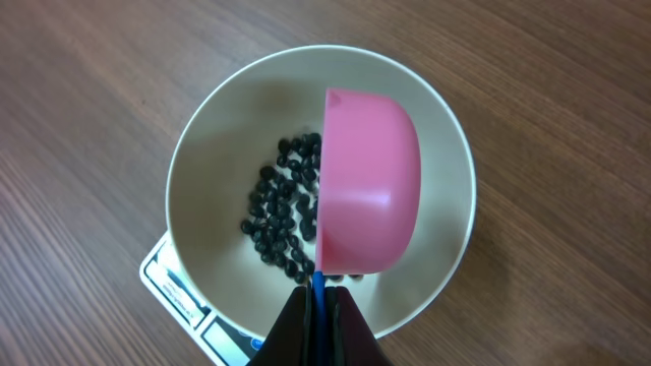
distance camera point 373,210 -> 3.5 inches
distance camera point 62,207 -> 12.3 inches
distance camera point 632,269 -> 9.3 inches
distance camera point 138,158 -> 12.3 inches
